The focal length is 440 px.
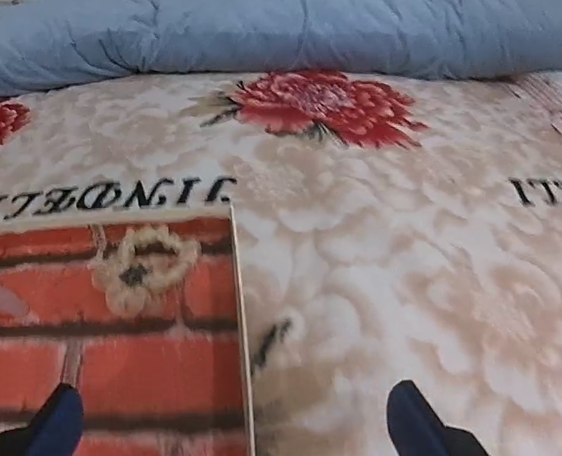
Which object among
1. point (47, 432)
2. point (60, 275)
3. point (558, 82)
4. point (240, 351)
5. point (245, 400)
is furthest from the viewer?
point (558, 82)

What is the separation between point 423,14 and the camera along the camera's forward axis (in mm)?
655

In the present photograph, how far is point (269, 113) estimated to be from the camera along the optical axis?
0.566 meters

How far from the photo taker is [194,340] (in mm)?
289

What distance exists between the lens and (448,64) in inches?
26.58

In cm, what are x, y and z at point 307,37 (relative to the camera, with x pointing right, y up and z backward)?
(4.9, 30.7, -65.4)

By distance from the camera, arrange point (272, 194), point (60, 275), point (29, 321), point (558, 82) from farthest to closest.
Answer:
point (558, 82), point (272, 194), point (60, 275), point (29, 321)

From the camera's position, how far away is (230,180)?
441 mm

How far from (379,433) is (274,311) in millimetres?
119

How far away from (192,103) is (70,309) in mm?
383

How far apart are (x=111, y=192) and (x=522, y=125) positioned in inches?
23.17

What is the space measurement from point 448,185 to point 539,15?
1.569ft

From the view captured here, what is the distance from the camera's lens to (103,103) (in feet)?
1.991

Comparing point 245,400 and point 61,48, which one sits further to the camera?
point 61,48

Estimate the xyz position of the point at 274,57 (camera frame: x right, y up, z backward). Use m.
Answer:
(-0.005, 0.278, -0.670)

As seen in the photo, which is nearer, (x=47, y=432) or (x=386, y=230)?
(x=47, y=432)

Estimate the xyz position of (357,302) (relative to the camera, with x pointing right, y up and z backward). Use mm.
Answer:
(57, -54, -316)

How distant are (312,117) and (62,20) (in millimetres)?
481

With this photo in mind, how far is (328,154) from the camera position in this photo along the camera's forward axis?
0.469 metres

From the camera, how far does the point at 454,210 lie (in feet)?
1.335

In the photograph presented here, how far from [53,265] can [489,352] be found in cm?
35.7

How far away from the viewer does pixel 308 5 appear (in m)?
0.667

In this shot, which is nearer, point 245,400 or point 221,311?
point 245,400
